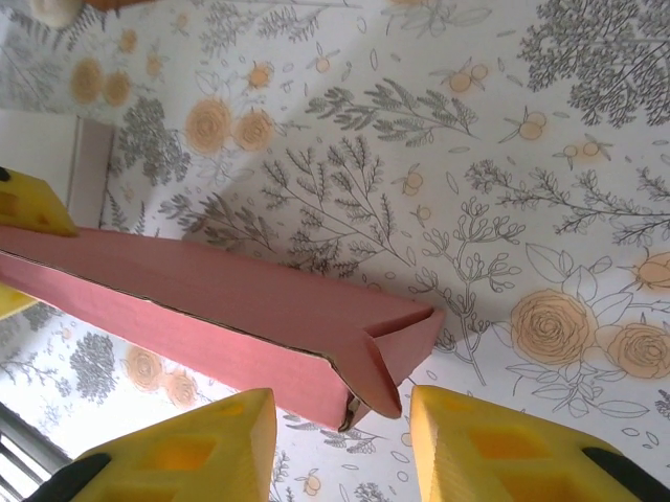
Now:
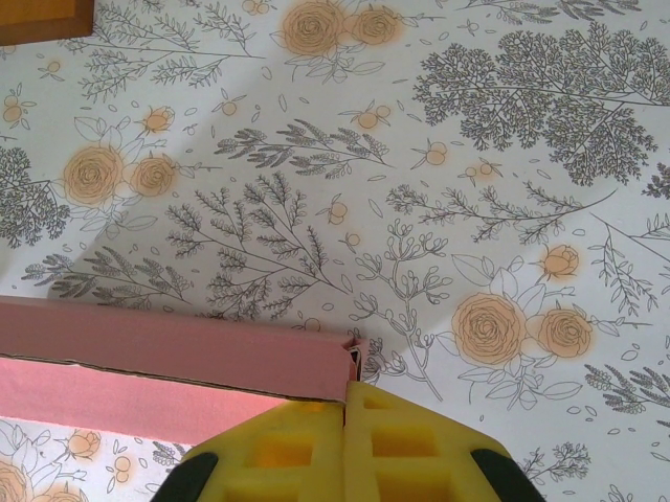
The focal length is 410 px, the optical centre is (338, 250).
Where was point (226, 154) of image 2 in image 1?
[316, 113]
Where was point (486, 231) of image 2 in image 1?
[573, 223]
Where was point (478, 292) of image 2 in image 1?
[548, 288]
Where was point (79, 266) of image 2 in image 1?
[195, 207]
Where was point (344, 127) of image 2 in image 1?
[434, 89]
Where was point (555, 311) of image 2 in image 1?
[637, 325]
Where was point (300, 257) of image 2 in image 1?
[371, 224]
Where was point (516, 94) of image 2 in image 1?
[660, 50]
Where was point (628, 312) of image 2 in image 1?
out of view
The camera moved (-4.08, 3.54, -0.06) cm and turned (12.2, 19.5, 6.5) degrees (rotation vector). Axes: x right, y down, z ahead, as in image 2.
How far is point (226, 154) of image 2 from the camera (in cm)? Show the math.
In image 1: (316, 113)
Lens distortion: small
Without the rotation = (316, 113) rotated by (-12.2, -19.5, -6.5) degrees = (161, 210)
Shift in x = 161 - 226 = -65 px
Pixels from centre = 161 - 338 = -177 px
Depth = (focal length * move right - pixels from centre * move ahead) / shift = (410 * (-4.08) - (-177) * (-0.06)) / (-65) = (-1672.8 - 10.62) / (-65) = -1683.42 / (-65) = 25.9 cm
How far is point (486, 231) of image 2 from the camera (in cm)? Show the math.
In image 1: (573, 223)
Lens distortion: small
Without the rotation = (573, 223) rotated by (-12.2, -19.5, -6.5) degrees = (414, 293)
Shift in x = 414 - 486 = -72 px
Pixels from centre = 414 - 338 = 76 px
Depth = (focal length * move right - pixels from centre * move ahead) / shift = (410 * (-4.08) - 76 * (-0.06)) / (-72) = (-1672.8 - (-4.56)) / (-72) = -1668.24 / (-72) = 23.2 cm
